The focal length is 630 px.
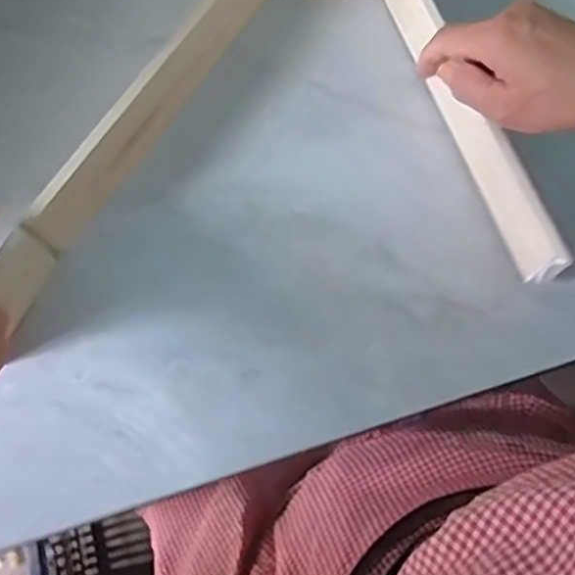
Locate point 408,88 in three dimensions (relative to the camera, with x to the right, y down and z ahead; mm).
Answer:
(95, -156, 489)

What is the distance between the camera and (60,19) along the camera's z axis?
20.30 inches

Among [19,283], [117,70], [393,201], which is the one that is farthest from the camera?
[117,70]

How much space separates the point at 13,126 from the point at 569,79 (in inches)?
15.74

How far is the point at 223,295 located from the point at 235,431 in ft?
0.307

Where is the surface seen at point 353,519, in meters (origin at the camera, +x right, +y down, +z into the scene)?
(0.043, 0.151, 0.421)

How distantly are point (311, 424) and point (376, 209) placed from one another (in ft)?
0.526

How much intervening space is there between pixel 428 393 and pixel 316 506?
10.9 centimetres

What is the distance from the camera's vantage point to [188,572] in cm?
47.7

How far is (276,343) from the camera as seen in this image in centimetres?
43.8

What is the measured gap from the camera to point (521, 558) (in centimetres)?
21.2

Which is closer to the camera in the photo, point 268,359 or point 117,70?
point 268,359

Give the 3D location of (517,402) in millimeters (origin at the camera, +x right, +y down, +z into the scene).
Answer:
(175, 87, 485)

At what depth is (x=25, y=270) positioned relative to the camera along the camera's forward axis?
419 millimetres

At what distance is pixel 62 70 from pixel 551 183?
0.391 meters

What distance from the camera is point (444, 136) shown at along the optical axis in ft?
1.545

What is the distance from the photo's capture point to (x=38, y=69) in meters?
0.504

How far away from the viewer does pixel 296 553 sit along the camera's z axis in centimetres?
42.1

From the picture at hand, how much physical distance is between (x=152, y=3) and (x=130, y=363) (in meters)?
0.306

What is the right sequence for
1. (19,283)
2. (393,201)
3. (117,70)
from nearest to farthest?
1. (19,283)
2. (393,201)
3. (117,70)

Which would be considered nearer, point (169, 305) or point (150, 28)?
point (169, 305)

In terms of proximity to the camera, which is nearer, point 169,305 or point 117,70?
point 169,305

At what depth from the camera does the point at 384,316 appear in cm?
44.2
